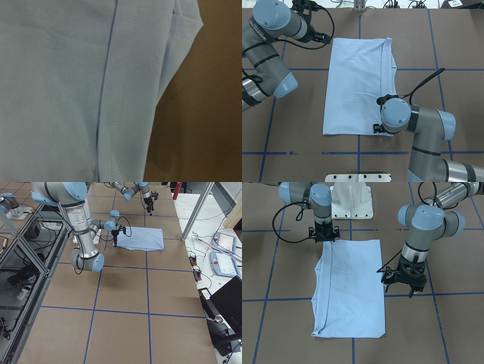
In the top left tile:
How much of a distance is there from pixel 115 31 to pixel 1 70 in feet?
0.334

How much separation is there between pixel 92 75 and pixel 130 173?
96mm

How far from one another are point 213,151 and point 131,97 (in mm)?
98

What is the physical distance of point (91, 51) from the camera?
0.505 ft

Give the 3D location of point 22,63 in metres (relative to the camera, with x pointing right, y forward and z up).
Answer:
(-0.084, 0.148, 0.023)

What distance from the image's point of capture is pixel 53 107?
15.1 cm

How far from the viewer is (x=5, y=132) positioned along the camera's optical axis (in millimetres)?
145

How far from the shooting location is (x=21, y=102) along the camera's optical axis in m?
0.148

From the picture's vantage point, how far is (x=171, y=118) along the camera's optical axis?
0.167 meters

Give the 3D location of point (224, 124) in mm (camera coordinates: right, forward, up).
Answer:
(102, 173, -33)

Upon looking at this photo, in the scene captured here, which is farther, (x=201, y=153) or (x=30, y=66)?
(x=201, y=153)

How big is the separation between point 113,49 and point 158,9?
0.054 meters

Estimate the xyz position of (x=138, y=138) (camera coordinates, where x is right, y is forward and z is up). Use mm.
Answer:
(15, 160, -44)

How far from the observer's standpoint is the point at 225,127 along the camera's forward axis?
17.3 centimetres

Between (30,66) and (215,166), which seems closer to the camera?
(30,66)

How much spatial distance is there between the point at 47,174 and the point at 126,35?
14.0 cm

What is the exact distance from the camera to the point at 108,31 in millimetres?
155

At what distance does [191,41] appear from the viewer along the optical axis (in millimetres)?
163

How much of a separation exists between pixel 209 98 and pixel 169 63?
5.4 cm

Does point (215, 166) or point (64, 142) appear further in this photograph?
point (215, 166)

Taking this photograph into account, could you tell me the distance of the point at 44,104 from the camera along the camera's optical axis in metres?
0.150
